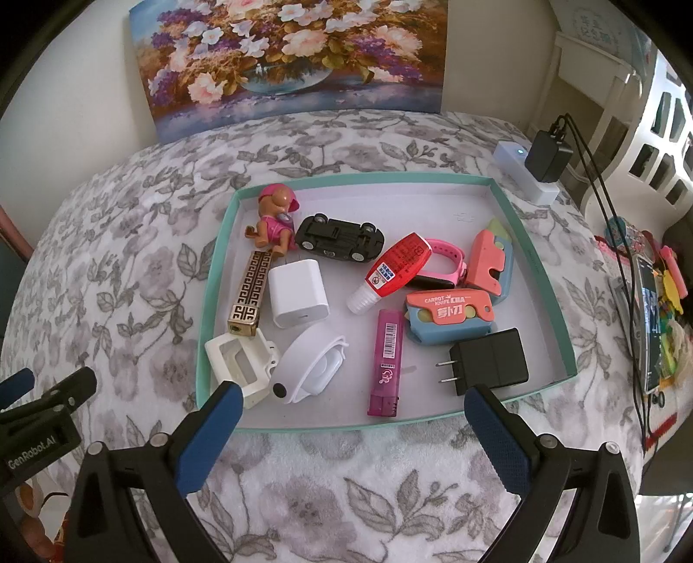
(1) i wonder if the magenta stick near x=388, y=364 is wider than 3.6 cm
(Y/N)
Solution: N
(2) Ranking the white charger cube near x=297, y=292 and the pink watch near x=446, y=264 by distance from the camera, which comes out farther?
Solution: The pink watch
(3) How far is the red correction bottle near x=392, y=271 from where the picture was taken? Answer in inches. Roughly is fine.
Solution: 7 in
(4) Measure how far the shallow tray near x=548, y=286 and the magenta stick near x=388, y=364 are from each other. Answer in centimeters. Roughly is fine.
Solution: 16 cm
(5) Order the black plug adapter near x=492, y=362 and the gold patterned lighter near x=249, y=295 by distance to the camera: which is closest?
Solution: The black plug adapter
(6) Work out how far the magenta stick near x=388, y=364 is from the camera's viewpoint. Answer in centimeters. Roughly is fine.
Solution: 18 cm
